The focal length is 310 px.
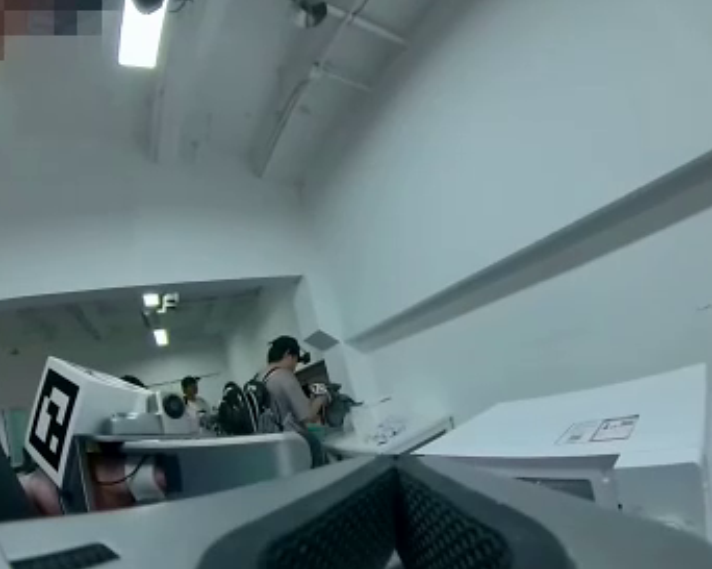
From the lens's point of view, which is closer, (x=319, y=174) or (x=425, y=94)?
(x=425, y=94)

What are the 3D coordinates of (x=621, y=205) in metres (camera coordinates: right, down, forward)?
(1.069, -0.350, 1.003)

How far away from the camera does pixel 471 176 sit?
1.47m

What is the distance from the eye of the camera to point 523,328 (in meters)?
1.43

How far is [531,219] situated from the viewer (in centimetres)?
122.2

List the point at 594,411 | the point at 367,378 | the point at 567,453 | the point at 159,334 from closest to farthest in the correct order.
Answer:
the point at 567,453 → the point at 594,411 → the point at 367,378 → the point at 159,334

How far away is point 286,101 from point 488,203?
1.73 metres

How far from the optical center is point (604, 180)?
3.085ft

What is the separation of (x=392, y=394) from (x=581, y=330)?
5.084ft

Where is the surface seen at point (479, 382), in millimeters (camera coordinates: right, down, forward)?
(712, 569, 1672)

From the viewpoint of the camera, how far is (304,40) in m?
1.86

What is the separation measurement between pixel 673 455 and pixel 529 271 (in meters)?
1.37

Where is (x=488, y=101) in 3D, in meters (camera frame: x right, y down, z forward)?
(0.617, -0.913, 1.344)

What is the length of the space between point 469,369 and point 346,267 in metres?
1.24

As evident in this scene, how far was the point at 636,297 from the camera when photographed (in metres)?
0.97

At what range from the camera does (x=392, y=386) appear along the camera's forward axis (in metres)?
2.36

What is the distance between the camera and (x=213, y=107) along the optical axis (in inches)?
88.70

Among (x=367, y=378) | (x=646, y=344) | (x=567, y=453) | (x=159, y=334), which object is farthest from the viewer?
(x=159, y=334)

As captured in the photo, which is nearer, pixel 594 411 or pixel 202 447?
pixel 202 447

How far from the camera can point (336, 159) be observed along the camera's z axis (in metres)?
2.50

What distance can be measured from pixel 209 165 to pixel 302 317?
159.8cm

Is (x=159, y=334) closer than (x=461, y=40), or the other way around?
(x=461, y=40)

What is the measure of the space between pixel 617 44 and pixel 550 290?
1.10 metres
